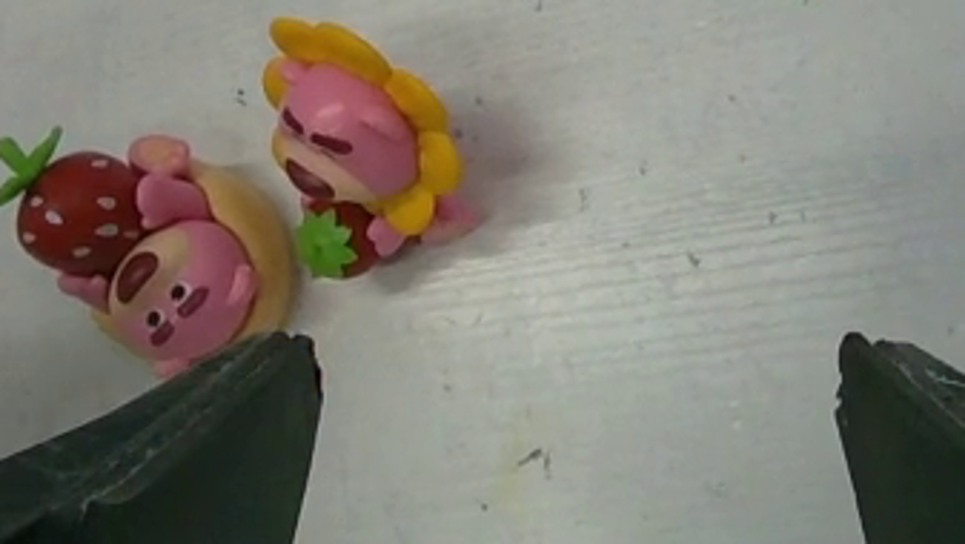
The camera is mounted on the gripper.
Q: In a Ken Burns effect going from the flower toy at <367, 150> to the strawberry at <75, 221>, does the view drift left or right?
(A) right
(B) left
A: (B)
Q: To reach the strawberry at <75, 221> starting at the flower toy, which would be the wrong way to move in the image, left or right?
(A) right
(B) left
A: (A)
